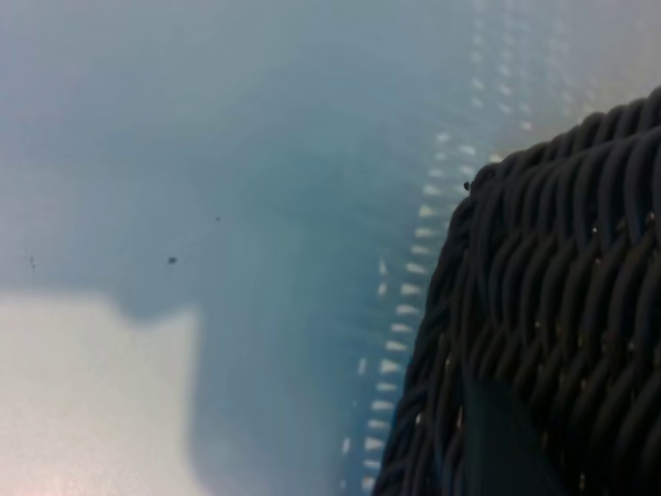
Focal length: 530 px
The z-distance from the camera to the spot at pixel 4,199 is 15 centimetres.
